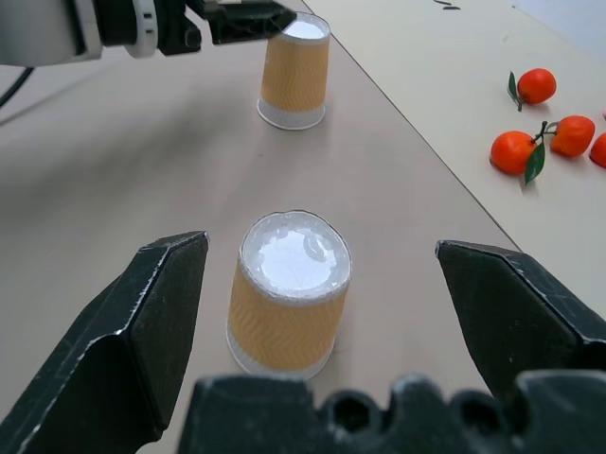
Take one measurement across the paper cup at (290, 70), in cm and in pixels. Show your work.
True size ≈ 5.7 cm
Edge pixels: (264, 69), (327, 73)
Apparent size = √((327 − 264)² + (73 − 69)²) = 63 px
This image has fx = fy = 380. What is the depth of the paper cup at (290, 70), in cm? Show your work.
Depth = focal length × true size ÷ apparent size = 380 × 5.7 ÷ 63 = 34.4 cm
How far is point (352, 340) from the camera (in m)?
0.235
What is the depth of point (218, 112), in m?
0.372
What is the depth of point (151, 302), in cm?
6.4
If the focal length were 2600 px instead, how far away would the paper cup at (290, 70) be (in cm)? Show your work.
Depth = focal length × true size ÷ apparent size = 2600 × 5.7 ÷ 63 = 235.2 cm
